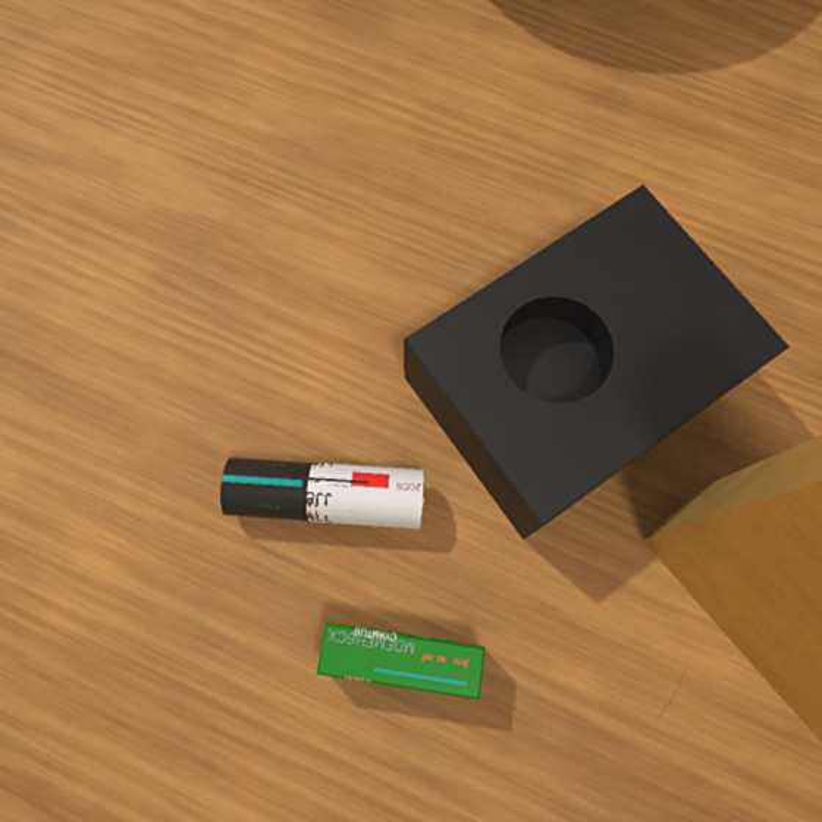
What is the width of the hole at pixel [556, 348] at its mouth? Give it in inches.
around 1.5 in
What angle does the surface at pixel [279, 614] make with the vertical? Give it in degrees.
around 90 deg
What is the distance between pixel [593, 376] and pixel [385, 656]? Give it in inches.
around 4.7 in
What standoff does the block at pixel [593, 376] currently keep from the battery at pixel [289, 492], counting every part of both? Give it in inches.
around 0.6 in
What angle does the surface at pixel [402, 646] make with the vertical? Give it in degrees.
around 90 deg
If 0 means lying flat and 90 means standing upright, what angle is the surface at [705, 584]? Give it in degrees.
around 90 deg
